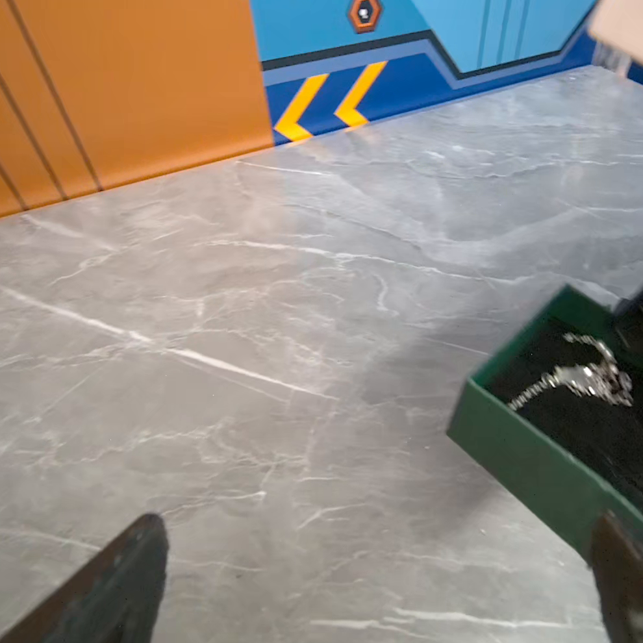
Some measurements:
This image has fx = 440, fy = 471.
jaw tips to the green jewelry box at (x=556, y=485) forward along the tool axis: 40 mm
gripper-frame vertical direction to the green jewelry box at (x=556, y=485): Down
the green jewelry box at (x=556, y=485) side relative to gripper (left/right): Right
